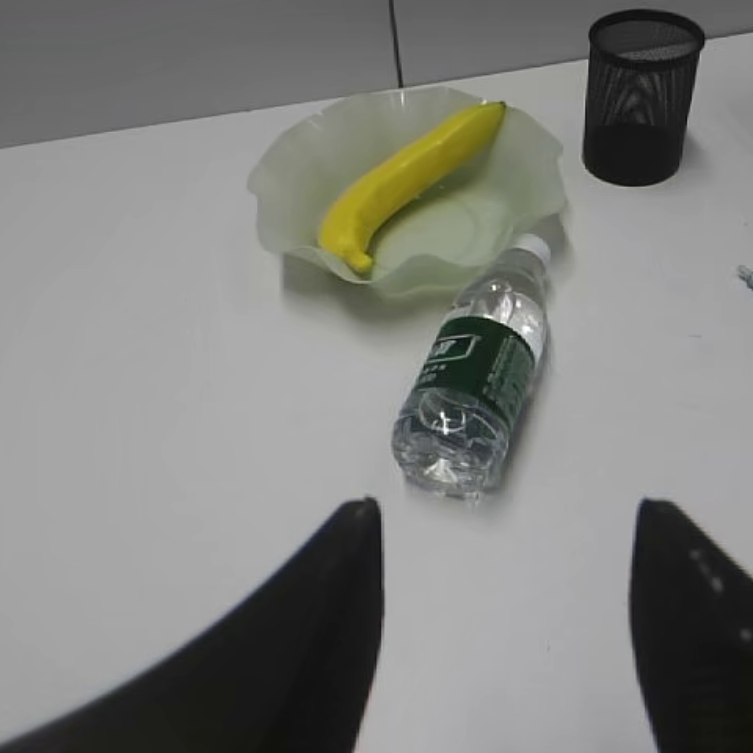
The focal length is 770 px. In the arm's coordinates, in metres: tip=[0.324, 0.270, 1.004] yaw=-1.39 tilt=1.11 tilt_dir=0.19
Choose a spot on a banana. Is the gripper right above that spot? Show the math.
Banana: pixel (347, 231)
Spot straight below the gripper: below the picture
Offset right in the picture ≈ -0.101 m
Offset up in the picture ≈ 0.352 m
Picture right, in the arm's axes = (cos(yaw), sin(yaw)) = (cos(-1.39), sin(-1.39)) = (0.180, -0.984)
Picture up, in the arm's axes = (-sin(yaw), cos(yaw)) = (0.984, 0.180)
Move = offset right × picture right + offset up × picture up = -0.101 × (0.180, -0.984) + 0.352 × (0.984, 0.180) = (0.328, 0.163) m
Goal = tip + move = (0.324, 0.270) + (0.328, 0.163) = (0.652, 0.433) m
Length of the move = √(0.328² + 0.163²) = 0.366 m
Lined up (within 0.02 m)? 0.366 ≥ 0.02, so no
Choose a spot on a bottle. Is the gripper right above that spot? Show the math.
Bottle: pixel (461, 408)
Spot straight below the gripper: below the picture
Offset right in the picture ≈ -0.019 m
Offset up in the picture ≈ 0.182 m
Picture right, in the arm's axes = (cos(yaw), sin(yaw)) = (cos(-1.39), sin(-1.39)) = (0.180, -0.984)
Picture up, in the arm's axes = (-sin(yaw), cos(yaw)) = (0.984, 0.180)
Move = offset right × picture right + offset up × picture up = -0.019 × (0.180, -0.984) + 0.182 × (0.984, 0.180) = (0.176, 0.051) m
Goal = tip + move = (0.324, 0.270) + (0.176, 0.051) = (0.500, 0.321) m
Length of the move = √(0.176² + 0.051²) = 0.183 m
Lined up (within 0.02 m)? 0.183 ≥ 0.02, so no
